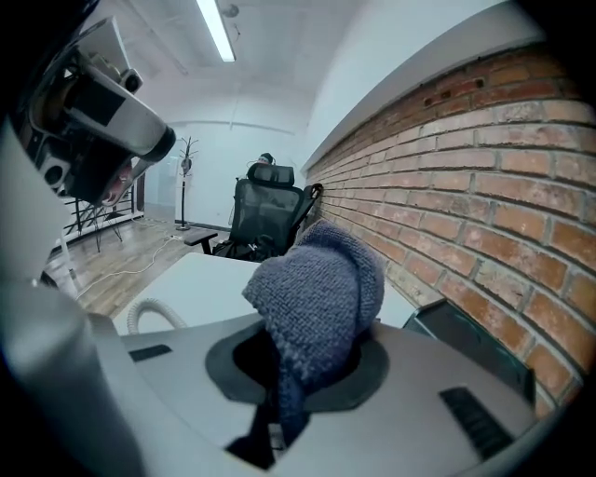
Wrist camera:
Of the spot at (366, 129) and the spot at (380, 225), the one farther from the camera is the spot at (366, 129).
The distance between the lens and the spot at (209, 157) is 2.29 m.
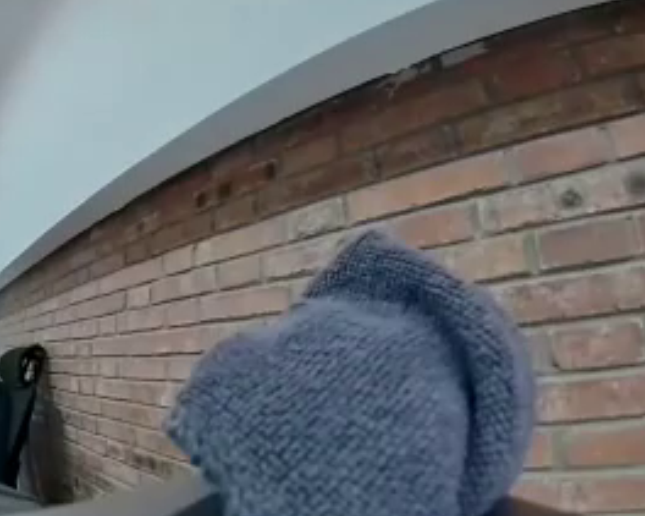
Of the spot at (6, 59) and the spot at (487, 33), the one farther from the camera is the spot at (6, 59).
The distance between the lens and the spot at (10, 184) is 1.33 m.
